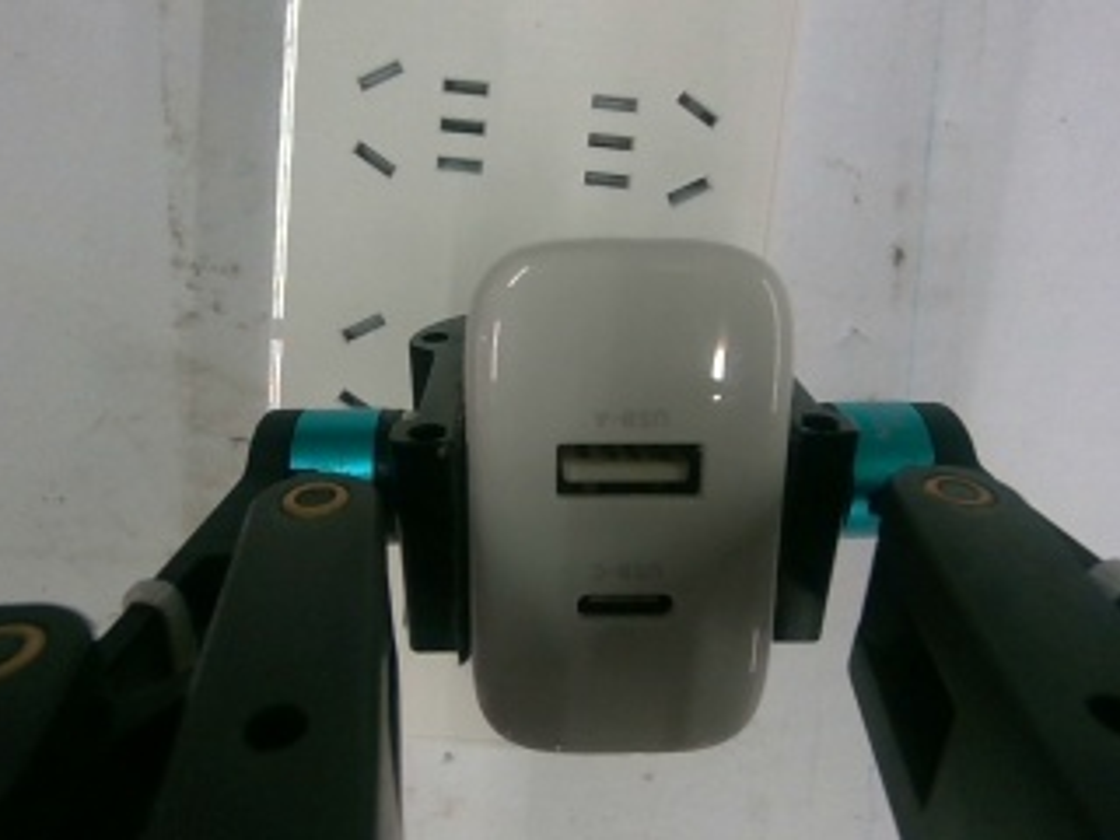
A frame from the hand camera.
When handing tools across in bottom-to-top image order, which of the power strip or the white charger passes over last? the power strip
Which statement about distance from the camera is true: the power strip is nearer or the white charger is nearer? the white charger is nearer
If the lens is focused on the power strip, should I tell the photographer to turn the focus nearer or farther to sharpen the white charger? nearer
